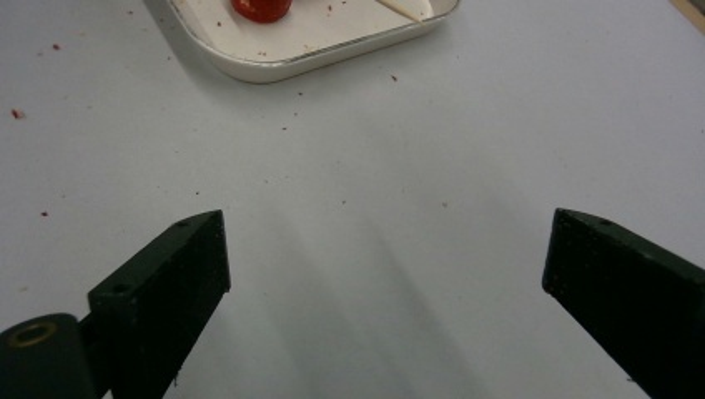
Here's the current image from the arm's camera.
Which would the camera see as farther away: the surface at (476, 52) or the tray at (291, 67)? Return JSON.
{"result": "surface at (476, 52)"}
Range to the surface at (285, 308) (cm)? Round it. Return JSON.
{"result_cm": 13}
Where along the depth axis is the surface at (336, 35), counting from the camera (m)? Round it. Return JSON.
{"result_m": 0.18}
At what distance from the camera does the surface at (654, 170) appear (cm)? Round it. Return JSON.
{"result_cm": 21}
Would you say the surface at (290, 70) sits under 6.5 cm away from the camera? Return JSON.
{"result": false}
